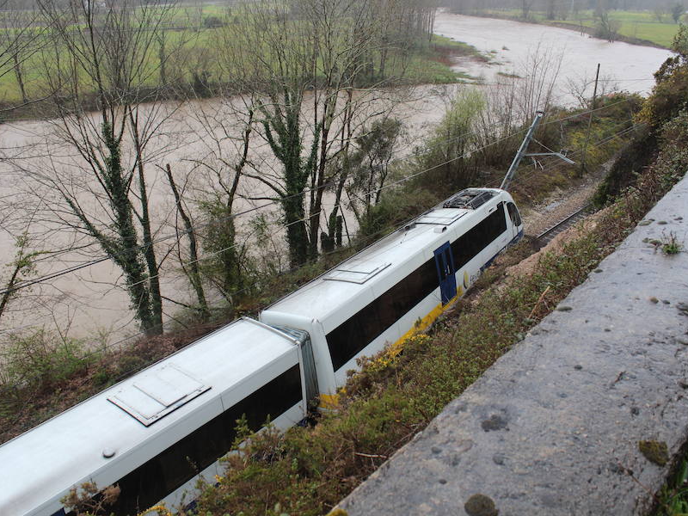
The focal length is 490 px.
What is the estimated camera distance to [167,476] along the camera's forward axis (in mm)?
6179

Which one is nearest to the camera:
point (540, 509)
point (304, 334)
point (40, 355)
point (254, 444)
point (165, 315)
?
point (540, 509)

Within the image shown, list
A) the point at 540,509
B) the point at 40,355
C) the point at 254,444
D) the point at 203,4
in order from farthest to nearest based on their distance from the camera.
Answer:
the point at 203,4 → the point at 40,355 → the point at 254,444 → the point at 540,509

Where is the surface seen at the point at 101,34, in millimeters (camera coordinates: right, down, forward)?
(-7051, -6499, 14094)

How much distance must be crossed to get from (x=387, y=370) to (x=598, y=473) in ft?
9.78

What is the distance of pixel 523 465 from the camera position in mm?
2546

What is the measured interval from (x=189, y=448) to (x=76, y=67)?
12999mm

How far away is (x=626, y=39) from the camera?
5270 cm

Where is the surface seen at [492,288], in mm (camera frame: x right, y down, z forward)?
(2279, 468, 7474)

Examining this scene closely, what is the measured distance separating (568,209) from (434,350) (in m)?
17.3

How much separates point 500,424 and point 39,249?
1537 cm

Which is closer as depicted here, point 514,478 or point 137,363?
point 514,478

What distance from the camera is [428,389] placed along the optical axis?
12.8 feet

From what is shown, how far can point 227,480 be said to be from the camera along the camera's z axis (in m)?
3.60

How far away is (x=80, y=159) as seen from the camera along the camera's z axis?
1767 centimetres

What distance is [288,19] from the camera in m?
17.5

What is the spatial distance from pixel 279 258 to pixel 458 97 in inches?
451

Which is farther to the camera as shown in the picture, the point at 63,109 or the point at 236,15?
the point at 236,15

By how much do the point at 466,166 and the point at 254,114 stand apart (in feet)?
35.0

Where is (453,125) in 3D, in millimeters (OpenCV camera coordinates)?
(4863, -5862, 21573)

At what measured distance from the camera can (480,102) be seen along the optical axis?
857 inches

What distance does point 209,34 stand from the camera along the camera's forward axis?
18.7m

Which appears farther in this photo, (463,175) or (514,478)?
(463,175)
